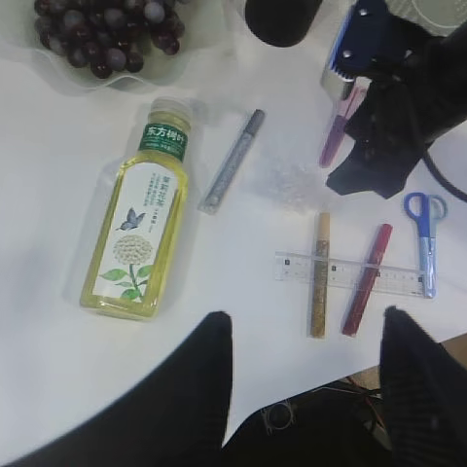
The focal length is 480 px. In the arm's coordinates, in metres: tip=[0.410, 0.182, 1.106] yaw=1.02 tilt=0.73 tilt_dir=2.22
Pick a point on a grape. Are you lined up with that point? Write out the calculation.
Grape: at (116, 57)
Spot straight below the gripper: (183, 358)
Offset right in the picture ≈ -0.084 m
Offset up in the picture ≈ 0.258 m
Picture right, in the arm's axes = (cos(yaw), sin(yaw)) = (cos(1.02), sin(1.02)) = (0.523, 0.852)
Picture up, in the arm's axes = (-sin(yaw), cos(yaw)) = (-0.852, 0.523)
Move = offset right × picture right + offset up × picture up = -0.084 × (0.523, 0.852) + 0.258 × (-0.852, 0.523) = (-0.264, 0.063) m
New position = tip + move = (0.410, 0.182) + (-0.264, 0.063) = (0.146, 0.245) m
Distance to move = √((-0.264)² + 0.063²) = 0.271 m
Lined up (within 0.02 m)? 0.271 ≥ 0.02, so no
